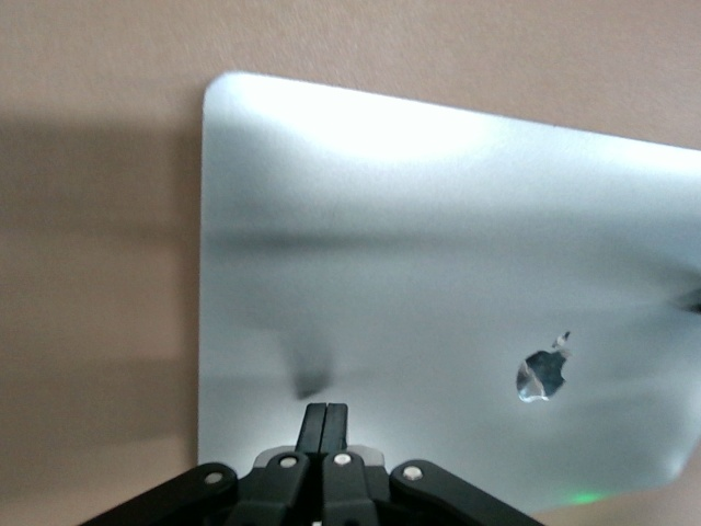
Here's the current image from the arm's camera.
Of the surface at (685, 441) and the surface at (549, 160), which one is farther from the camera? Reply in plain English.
When the surface at (549, 160) and the surface at (685, 441) are compared by camera distance, the farther is the surface at (685, 441).
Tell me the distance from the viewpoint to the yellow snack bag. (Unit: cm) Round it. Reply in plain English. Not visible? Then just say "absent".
absent
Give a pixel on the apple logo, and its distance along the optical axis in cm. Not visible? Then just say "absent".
(541, 373), 22 cm
